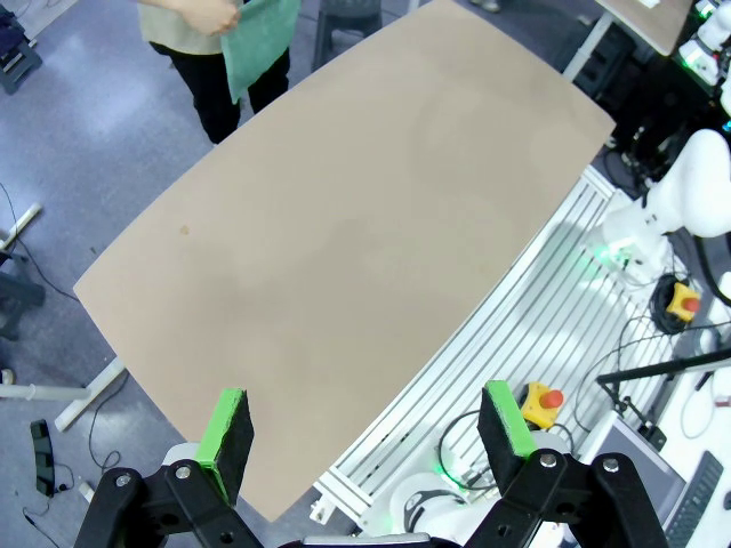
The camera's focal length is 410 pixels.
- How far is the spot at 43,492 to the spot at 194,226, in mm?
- 1661 millimeters
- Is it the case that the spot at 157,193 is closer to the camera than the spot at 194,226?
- no
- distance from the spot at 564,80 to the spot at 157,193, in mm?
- 1699 millimeters
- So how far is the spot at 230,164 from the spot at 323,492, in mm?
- 692 millimeters
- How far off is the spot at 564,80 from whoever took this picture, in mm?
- 915 millimeters
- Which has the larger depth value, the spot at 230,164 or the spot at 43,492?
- the spot at 43,492
